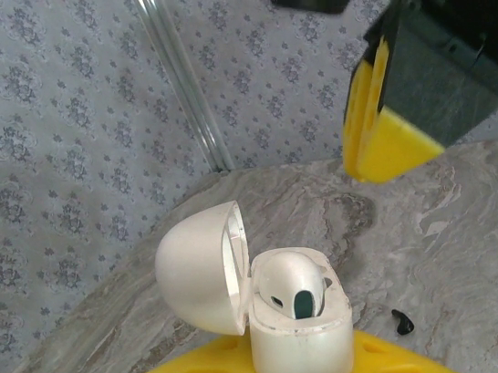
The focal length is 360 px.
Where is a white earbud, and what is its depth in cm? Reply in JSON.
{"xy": [290, 283], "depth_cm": 6.6}
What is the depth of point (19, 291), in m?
0.492
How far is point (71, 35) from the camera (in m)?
0.578
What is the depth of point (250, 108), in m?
0.784
